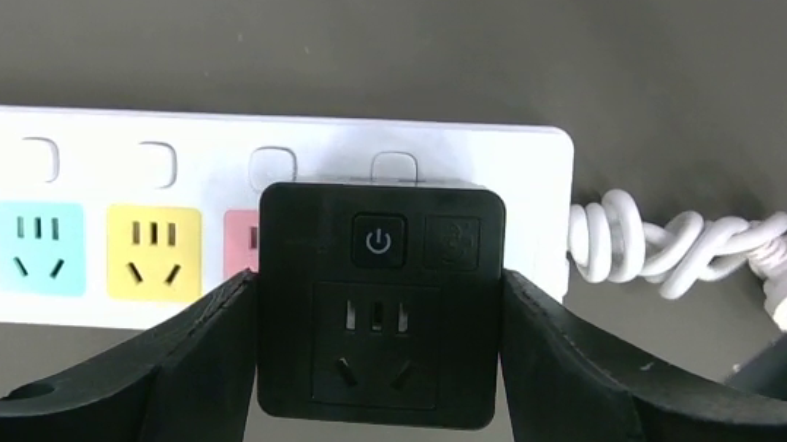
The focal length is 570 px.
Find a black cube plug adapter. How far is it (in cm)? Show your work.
Location: (381, 288)
Edges: (260, 299), (500, 309)
Size in pixels = √((500 - 260)² + (309 - 299)²) = 240 px
Physical size ≈ 5.9 cm
Distance = focal length × physical size / size in pixels = 570 × 5.9 / 240 = 14.0 cm
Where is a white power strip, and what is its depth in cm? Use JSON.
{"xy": [27, 225], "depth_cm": 20.0}
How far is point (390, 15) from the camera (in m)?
0.218
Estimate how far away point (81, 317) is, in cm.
20.3
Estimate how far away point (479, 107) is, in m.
0.221
